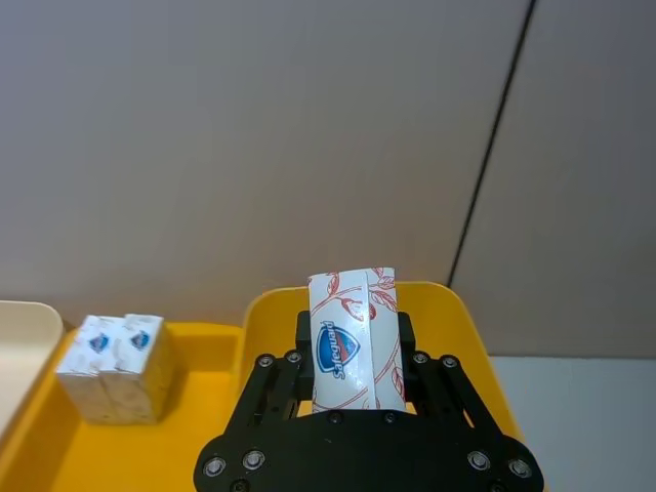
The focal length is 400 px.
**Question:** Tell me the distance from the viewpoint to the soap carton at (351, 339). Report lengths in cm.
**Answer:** The depth is 14.6cm.

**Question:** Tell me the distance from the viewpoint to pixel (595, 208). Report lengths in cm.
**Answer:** The depth is 32.7cm.

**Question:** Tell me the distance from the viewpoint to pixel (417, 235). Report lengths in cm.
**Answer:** The depth is 35.3cm.

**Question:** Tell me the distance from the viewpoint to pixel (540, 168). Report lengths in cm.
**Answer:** The depth is 30.3cm.

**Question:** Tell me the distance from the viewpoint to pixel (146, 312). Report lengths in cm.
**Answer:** The depth is 43.4cm.

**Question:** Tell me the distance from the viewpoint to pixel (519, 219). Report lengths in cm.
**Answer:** The depth is 33.7cm.

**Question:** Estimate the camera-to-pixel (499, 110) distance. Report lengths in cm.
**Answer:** Roughly 27.4cm.

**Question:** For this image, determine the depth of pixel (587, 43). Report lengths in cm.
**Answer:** I'd estimate 24.3cm.

